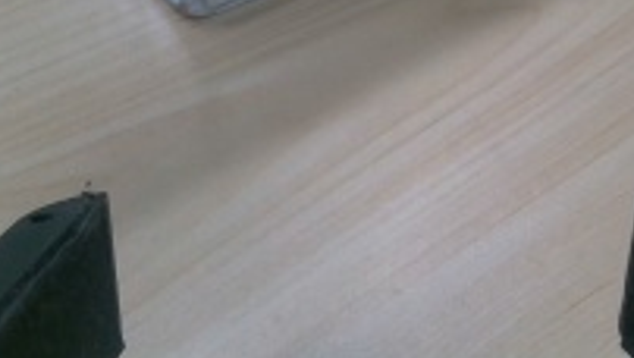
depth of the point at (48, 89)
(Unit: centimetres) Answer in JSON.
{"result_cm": 18}

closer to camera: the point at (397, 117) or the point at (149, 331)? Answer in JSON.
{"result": "point at (149, 331)"}

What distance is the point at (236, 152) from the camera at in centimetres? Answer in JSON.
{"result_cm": 17}

